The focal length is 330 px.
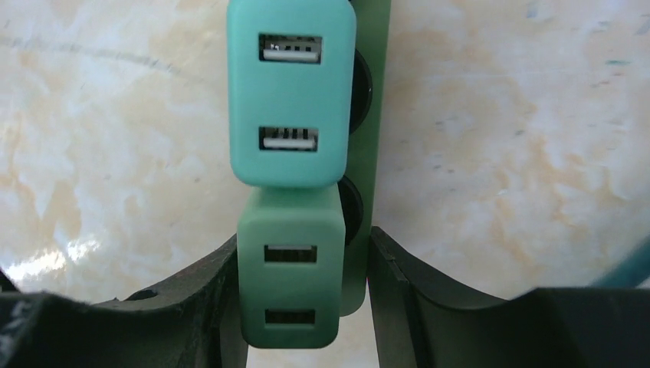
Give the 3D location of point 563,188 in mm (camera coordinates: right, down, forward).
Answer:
(126, 1, 173)

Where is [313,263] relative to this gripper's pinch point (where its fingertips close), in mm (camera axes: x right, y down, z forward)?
(1, -1, -65)

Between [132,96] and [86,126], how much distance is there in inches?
0.96

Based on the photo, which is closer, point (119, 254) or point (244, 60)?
point (244, 60)

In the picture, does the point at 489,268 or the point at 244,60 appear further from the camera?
the point at 489,268

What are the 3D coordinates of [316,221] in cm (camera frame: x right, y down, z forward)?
(-0.2, 0.8, 8.1)

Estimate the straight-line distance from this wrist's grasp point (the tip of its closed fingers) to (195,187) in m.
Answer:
0.060

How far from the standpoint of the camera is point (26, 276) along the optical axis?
6.33 inches

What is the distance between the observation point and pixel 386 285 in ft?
0.303

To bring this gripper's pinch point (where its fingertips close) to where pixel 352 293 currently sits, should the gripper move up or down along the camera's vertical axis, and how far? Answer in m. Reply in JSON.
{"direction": "down", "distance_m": 0.022}

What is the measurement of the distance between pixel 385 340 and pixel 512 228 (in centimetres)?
12.0

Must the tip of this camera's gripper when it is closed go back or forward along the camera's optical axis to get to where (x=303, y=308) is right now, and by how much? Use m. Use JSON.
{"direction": "back", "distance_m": 0.062}

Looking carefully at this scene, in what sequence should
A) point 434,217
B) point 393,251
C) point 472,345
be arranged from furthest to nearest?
1. point 434,217
2. point 393,251
3. point 472,345

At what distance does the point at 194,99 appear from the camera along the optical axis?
141 millimetres

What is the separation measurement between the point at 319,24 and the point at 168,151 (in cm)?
10.6

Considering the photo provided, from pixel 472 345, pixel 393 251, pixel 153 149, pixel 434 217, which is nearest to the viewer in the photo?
pixel 472 345

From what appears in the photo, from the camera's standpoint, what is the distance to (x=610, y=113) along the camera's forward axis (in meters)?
0.162

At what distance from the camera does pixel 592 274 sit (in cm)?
19.4

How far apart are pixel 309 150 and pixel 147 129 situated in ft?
0.323

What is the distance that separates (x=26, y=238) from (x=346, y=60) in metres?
0.175

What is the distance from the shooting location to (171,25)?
131mm

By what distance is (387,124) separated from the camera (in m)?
0.153

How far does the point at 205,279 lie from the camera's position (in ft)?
0.278

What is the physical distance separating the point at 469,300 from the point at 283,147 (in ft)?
0.172

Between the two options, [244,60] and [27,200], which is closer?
[244,60]

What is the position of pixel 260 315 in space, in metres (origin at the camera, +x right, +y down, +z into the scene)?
(-0.017, 0.034, 0.087)

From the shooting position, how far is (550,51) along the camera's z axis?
0.489 feet
